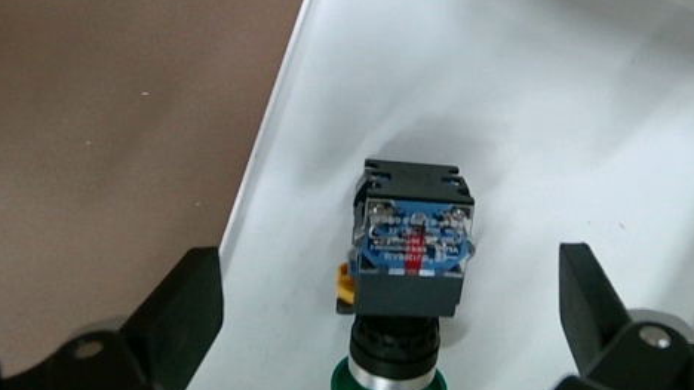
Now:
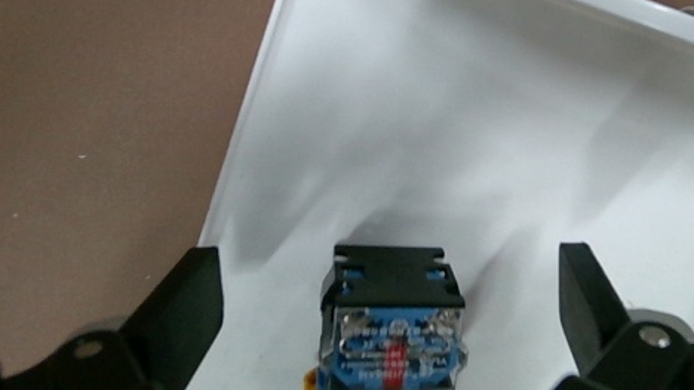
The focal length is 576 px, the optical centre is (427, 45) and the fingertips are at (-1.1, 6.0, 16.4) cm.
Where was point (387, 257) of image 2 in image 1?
[410, 169]
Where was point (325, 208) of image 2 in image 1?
[358, 132]
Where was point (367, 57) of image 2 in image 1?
[401, 2]
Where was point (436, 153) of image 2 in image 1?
[456, 83]
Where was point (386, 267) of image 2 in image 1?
[409, 175]
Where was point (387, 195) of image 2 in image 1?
[413, 118]
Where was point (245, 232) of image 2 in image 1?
[288, 155]
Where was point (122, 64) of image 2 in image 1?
[182, 12]
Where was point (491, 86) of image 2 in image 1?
[511, 30]
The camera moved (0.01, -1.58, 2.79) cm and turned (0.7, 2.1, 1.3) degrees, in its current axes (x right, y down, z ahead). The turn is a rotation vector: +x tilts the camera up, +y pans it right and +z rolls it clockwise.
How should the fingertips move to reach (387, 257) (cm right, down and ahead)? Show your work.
Match in image 1: (410, 169)
Lens distortion: small
Without the rotation = (410, 169) rotated by (-0.7, -2.1, -1.3) degrees = (392, 177)
Disparity in y = 177 - 257 = -80 px
Pixels from centre = 177 - 45 = 132 px
Depth = (focal length × move down - pixels from centre × move ahead) / disparity = (576 × (-1.58) - 132 × 2.79) / (-80) = (-910.08 - 368.28) / (-80) = -1278.36 / (-80) = 16.0 cm
Right of the camera = (x - centre x) × depth / focal length = (387 - 427) × 16.0 / 576 = -1.1 cm
Down from the camera = (y - centre y) × depth / focal length = (257 - 45) × 16.0 / 576 = 5.9 cm
Offset = (right, down, depth) - fingertips = (-1.1, 5.9, 16.0) - (-1.1, 6.0, 16.4) = (0.0, -0.1, -0.4) cm
Between the fingers? yes
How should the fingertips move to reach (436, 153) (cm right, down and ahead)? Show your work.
Match in image 1: (456, 83)
Lens distortion: small
Without the rotation = (456, 83) rotated by (-0.7, -2.1, -1.3) degrees = (436, 90)
Disparity in y = 90 - 153 = -63 px
Pixels from centre = 90 - 45 = 45 px
Depth = (focal length × move down - pixels from centre × move ahead) / disparity = (576 × (-1.58) - 45 × 2.79) / (-63) = (-910.08 - 125.55) / (-63) = -1035.63 / (-63) = 16.4 cm
Right of the camera = (x - centre x) × depth / focal length = (436 - 427) × 16.4 / 576 = 0.3 cm
Down from the camera = (y - centre y) × depth / focal length = (153 - 45) × 16.4 / 576 = 3.1 cm
Offset = (right, down, depth) - fingertips = (0.3, 3.1, 16.4) - (-1.1, 6.0, 16.4) = (1.4, -2.9, 0.0) cm
Between the fingers? no
